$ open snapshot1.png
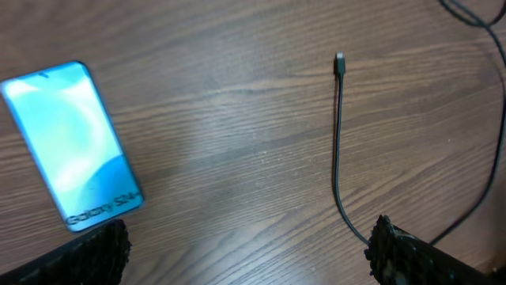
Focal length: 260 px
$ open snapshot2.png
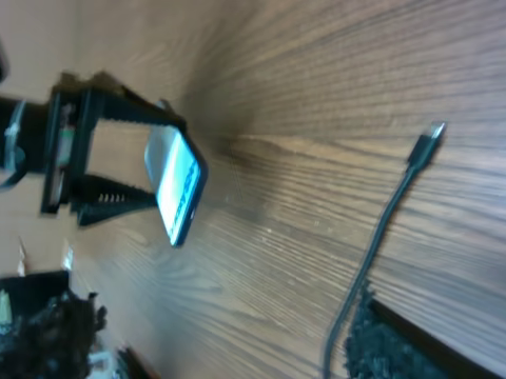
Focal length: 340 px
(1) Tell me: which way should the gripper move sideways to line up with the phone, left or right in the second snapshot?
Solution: Left
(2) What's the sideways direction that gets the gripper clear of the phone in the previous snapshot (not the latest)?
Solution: Right
